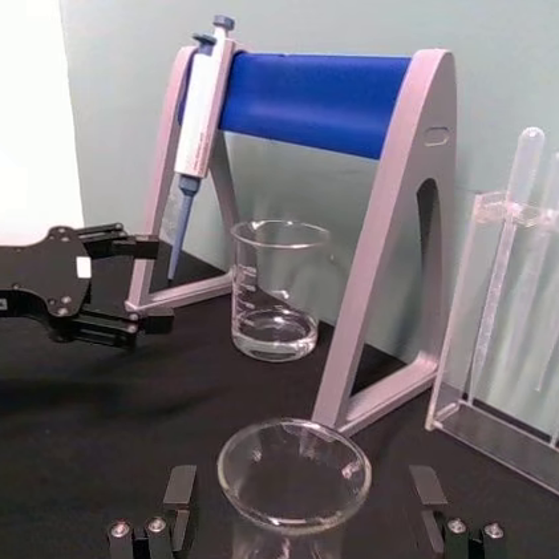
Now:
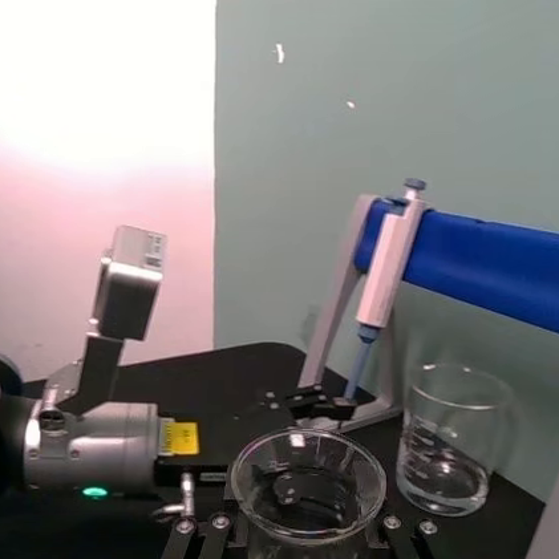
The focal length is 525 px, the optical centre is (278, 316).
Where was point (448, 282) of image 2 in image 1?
[257, 122]
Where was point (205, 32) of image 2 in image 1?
out of view
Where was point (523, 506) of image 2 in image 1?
hidden
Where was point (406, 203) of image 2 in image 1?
[214, 42]
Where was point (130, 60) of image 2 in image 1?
out of view
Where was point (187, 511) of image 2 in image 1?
out of view
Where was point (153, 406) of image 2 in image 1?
out of view
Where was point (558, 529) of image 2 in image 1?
[346, 338]
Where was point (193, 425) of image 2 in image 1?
out of view
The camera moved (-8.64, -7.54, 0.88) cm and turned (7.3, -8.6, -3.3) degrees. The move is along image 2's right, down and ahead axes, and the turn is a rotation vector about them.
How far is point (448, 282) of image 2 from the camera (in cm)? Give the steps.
Match in image 1: (257, 122)
Lens distortion: small
With the camera's turn undone = (257, 122) rotated by (-7.3, 8.6, 3.3) degrees = (344, 195)
Disparity in x = 344 - 448 = -104 px
Pixels from centre = 344 - 278 = 66 px
Depth = (focal length · move right - pixels from centre · move ahead) / disparity = (525 · (-8.64) - 66 · 0.88) / (-104) = (-4536 - 58.08) / (-104) = -4594.08 / (-104) = 44.2 cm
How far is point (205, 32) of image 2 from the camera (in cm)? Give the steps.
Match in image 1: out of view, so can't triangulate
Depth ≈ 91.7 cm
